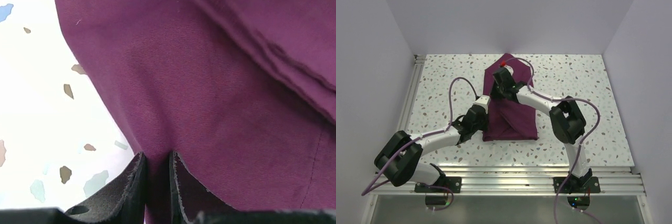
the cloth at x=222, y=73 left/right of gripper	right
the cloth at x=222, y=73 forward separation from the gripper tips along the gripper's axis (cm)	5.6
